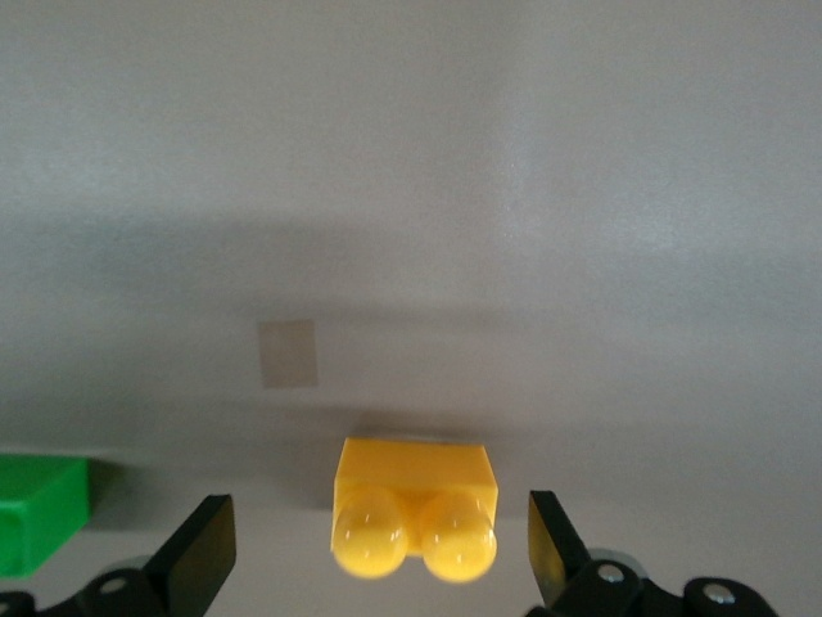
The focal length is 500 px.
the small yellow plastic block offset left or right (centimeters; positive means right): 0.8
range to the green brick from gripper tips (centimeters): 14.0
